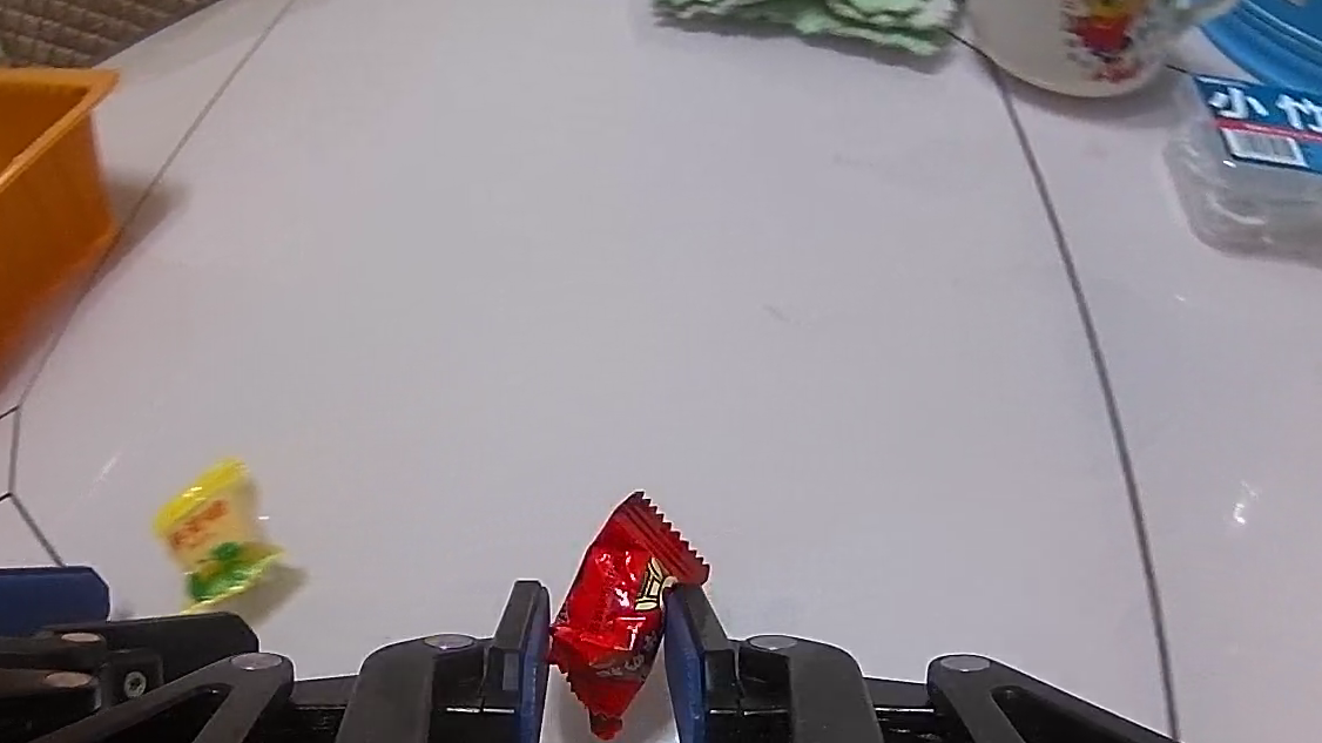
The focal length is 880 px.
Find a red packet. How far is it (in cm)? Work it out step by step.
Position in the image: (605, 639)
Endpoints: (573, 691), (669, 525)
Apparent size = √((669 − 573)² + (691 − 525)²) = 192 px
Real size ≈ 3.2 cm
Distance = focal length × real size / apparent size = 880 × 3.2 / 192 = 14.7 cm
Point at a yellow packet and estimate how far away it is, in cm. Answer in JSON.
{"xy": [207, 527], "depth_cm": 21.2}
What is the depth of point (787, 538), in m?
0.20
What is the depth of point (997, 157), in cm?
26.3
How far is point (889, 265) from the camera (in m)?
0.24
